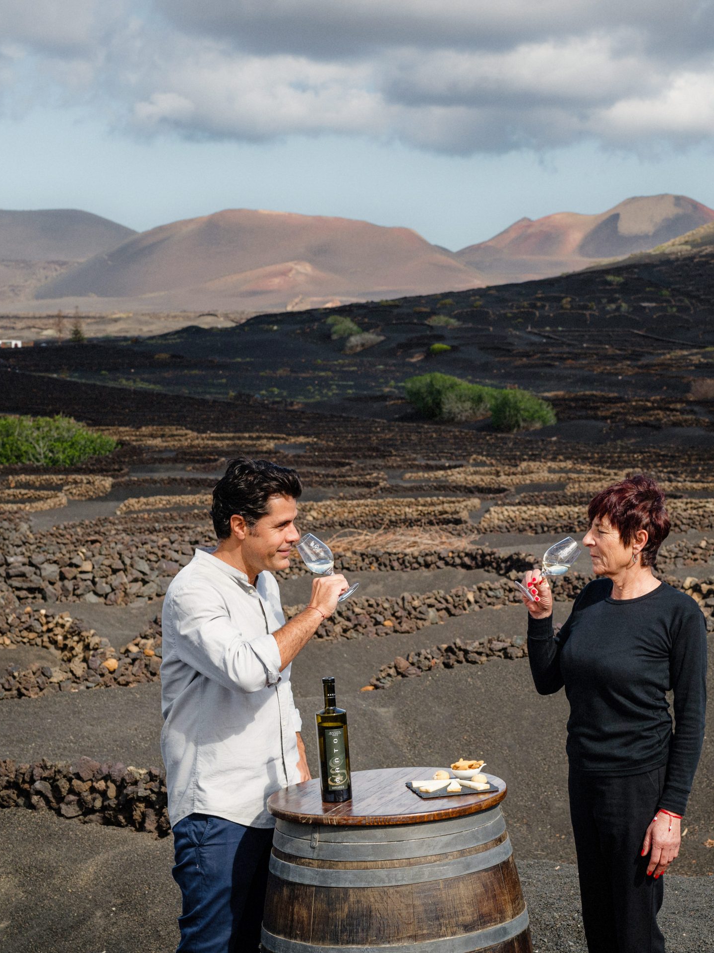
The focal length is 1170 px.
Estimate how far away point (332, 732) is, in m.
3.422
